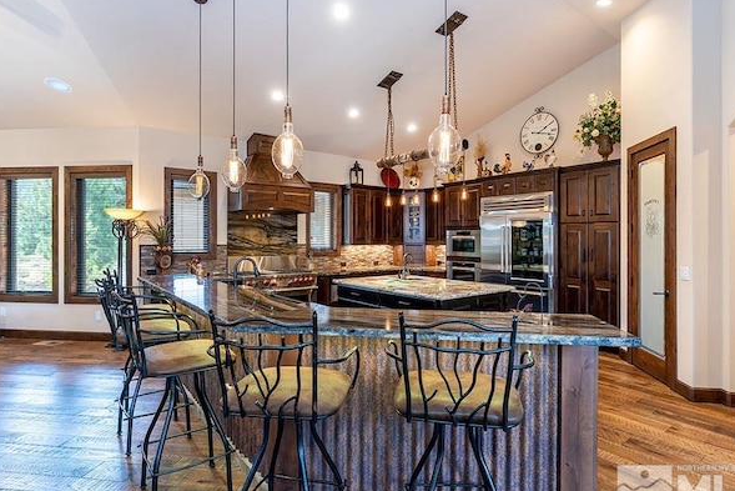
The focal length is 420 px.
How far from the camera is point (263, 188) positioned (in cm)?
592

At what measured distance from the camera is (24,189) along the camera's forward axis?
19.5 ft

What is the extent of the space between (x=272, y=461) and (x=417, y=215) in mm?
6323

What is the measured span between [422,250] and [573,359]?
6066 mm

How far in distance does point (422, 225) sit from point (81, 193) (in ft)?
17.5

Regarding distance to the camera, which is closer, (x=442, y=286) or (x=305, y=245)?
(x=442, y=286)

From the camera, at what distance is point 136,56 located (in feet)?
14.9

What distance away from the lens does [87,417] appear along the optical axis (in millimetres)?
3375

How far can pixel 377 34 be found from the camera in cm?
463

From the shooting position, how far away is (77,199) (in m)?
5.86

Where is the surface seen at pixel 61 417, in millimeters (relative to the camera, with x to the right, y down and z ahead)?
(-2409, 1357, 3376)

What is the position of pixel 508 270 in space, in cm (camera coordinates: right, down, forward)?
(203, 36, 604)

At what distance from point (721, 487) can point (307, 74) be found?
5195mm

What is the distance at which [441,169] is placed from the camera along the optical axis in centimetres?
299

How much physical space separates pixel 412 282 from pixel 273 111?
302 cm

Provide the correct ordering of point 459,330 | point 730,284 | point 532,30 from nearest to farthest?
point 459,330 < point 730,284 < point 532,30

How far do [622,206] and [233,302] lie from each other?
4329mm

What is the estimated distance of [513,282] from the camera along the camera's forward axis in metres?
5.98

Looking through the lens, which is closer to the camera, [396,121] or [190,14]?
[190,14]

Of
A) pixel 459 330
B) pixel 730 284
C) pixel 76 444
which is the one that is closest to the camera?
pixel 459 330

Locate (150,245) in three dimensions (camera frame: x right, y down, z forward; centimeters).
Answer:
(-284, 0, 557)

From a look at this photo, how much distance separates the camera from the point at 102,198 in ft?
19.1
